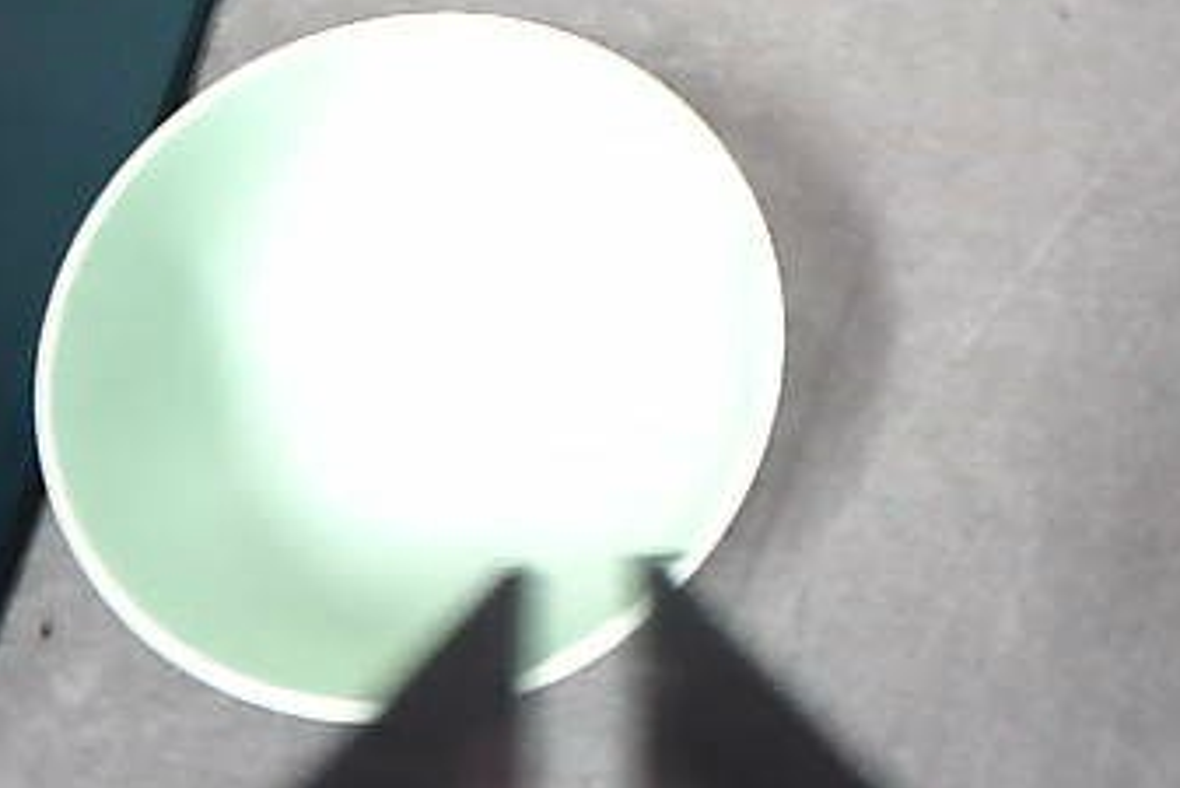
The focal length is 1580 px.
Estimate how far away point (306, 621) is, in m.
0.309
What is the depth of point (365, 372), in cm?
34.5
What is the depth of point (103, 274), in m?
0.303
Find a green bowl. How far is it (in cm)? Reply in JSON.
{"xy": [414, 323], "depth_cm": 34.8}
